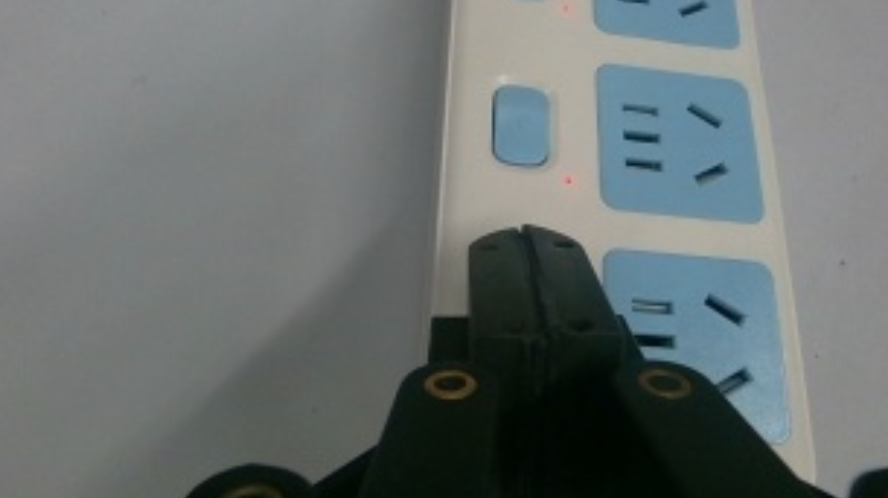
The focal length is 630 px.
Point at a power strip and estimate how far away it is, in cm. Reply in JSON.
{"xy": [607, 135], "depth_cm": 12.9}
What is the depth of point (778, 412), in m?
0.115
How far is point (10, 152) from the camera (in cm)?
14.1
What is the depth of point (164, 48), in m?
0.155
